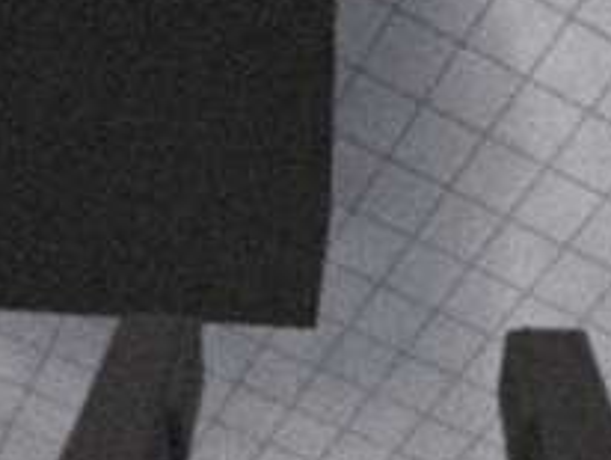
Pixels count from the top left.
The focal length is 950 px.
**Question:** In this picture, how far from the camera is point column 209, row 105?
(1) 125mm
(2) 180mm
**Answer:** 2

**Question:** In this picture, how far from the camera is point column 229, row 455?
(1) 1376mm
(2) 143mm
(3) 304mm
(4) 647mm
**Answer:** 3

**Question:** In this picture, how far from the camera is point column 265, row 66?
(1) 86mm
(2) 174mm
(3) 42mm
(4) 21mm
**Answer:** 2

**Question:** In this picture, how far from the camera is point column 573, row 206?
(1) 240mm
(2) 126mm
**Answer:** 1

**Question:** In this picture, how far from the camera is point column 25, row 262?
(1) 99mm
(2) 48mm
(3) 23mm
(4) 206mm
**Answer:** 4

**Question:** How far from point column 25, row 262 is point column 209, row 105?
(1) 39mm
(2) 58mm
**Answer:** 2

**Question:** distance from point column 265, row 66 to point column 229, row 455?
(1) 165mm
(2) 268mm
**Answer:** 1

